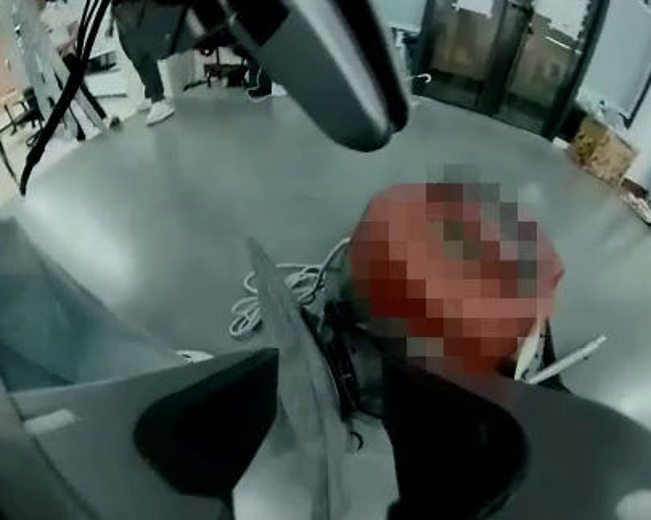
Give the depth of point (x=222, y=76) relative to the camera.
Roughly 2.01 meters
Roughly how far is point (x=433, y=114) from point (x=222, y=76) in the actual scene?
Roughly 2.15 meters
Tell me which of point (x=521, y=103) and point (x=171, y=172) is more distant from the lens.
Point (x=521, y=103)
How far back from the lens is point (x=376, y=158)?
Roughly 1.22 meters
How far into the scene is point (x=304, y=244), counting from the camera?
Roughly 0.83 meters
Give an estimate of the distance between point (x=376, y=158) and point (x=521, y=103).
Roughly 2.05 meters
